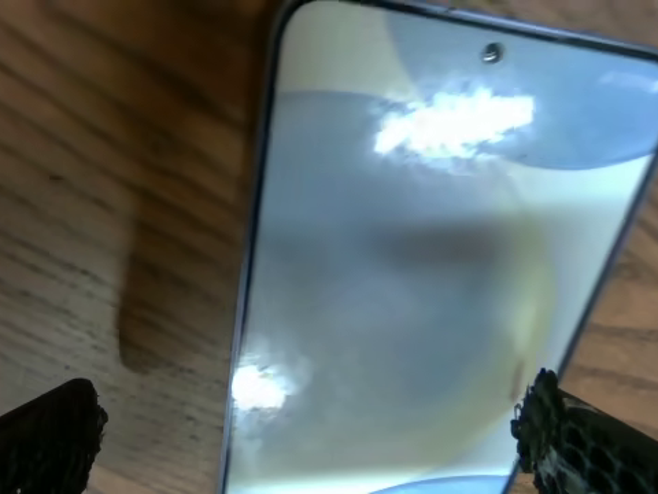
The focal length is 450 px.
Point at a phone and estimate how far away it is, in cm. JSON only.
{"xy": [464, 137], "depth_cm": 8.2}
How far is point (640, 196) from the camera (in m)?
0.096
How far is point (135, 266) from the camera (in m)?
0.097
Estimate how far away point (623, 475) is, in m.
0.067
